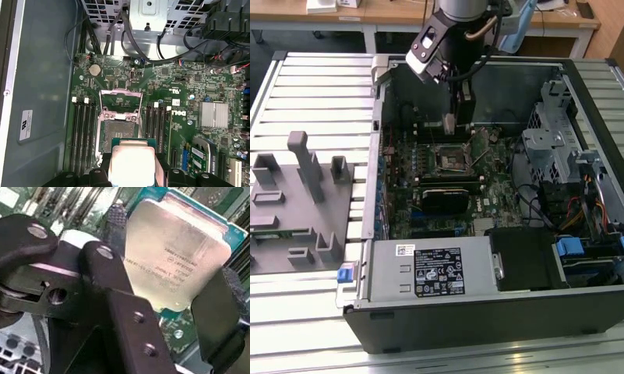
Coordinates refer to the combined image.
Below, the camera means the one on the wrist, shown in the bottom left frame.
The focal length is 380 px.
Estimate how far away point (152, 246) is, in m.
0.144
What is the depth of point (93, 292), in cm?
9.6
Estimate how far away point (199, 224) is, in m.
0.142
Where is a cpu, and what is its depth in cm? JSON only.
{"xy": [177, 244], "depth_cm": 14.4}
